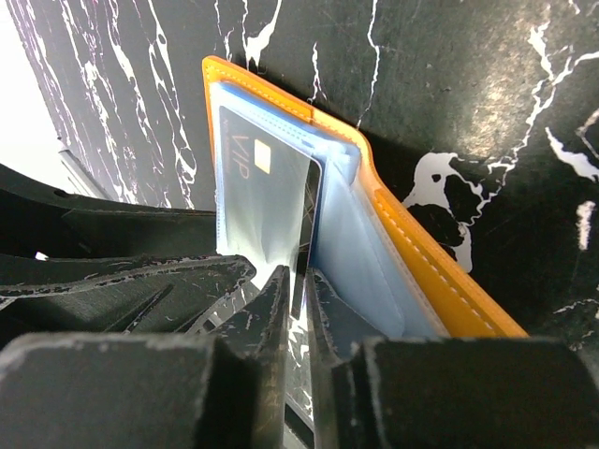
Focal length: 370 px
1. How far does the arm still need to advance before the fingertips are even with the thin credit card?
1.9 cm from the fingertips.
2. What's the lateral misalignment of the thin credit card relative to the jaws?
Around 1.0 cm left.
3. I need to line up with the card holder at (466, 312). How far sideways?
Probably 4.0 cm right.
